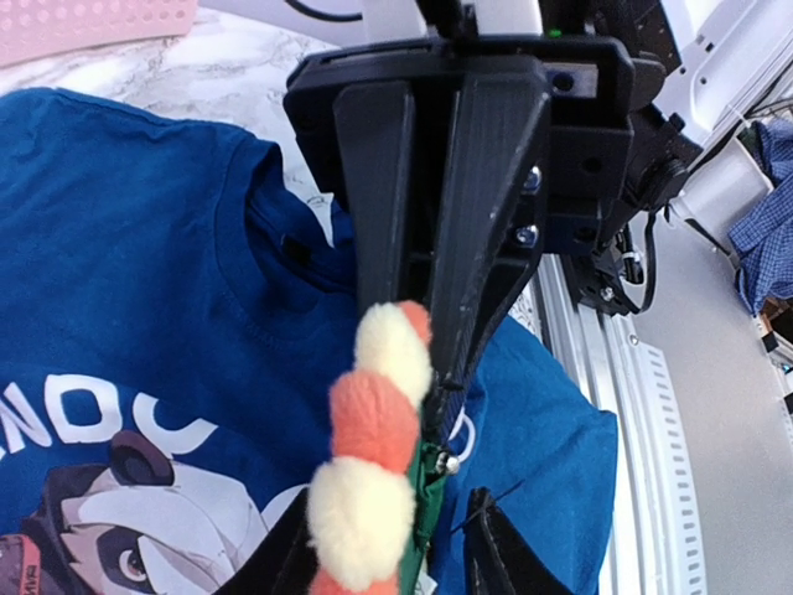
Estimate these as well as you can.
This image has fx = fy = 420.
Looking at the pink basket at pixel x=97, y=27, you'd find the gripper off to the right in this shot.
Vertical direction in the photo, the royal blue panda T-shirt at pixel x=177, y=296 to the pink basket at pixel x=97, y=27: up.
Horizontally, the royal blue panda T-shirt at pixel x=177, y=296 falls on this side of the gripper in the photo: left
